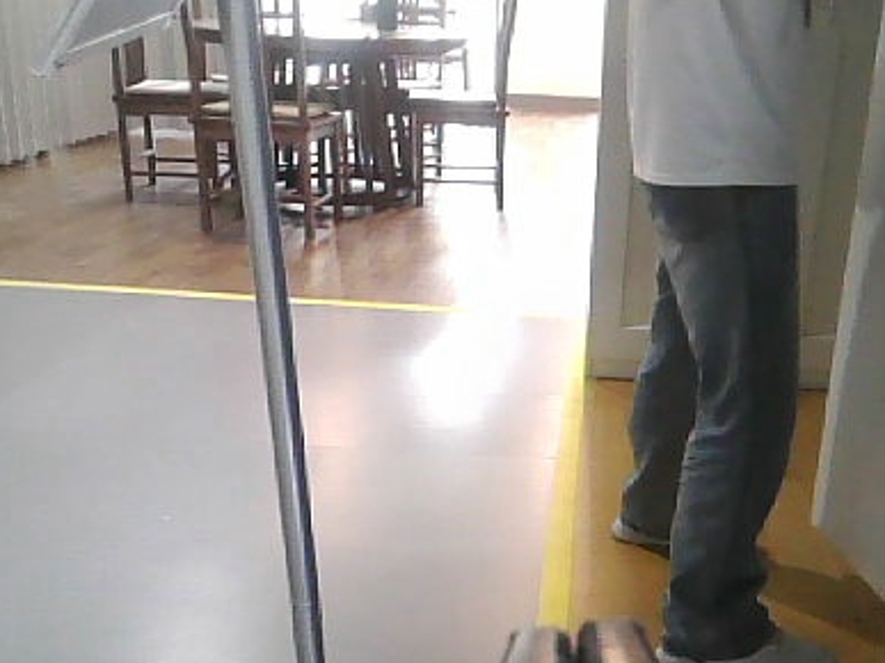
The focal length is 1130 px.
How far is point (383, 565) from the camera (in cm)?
207.0
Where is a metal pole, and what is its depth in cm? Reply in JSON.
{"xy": [248, 115], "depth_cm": 77.8}
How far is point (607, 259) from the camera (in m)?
2.847
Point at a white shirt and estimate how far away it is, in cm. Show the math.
Position in the image: (716, 10)
Opposite edges: (630, 52), (803, 52)
Apparent size = 803 − 630 = 173 px
Real size ≈ 22.5 cm
Distance from the camera = focal length × real size / apparent size = 1130 × 22.5 / 173 = 147.0 cm
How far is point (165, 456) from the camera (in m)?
2.485
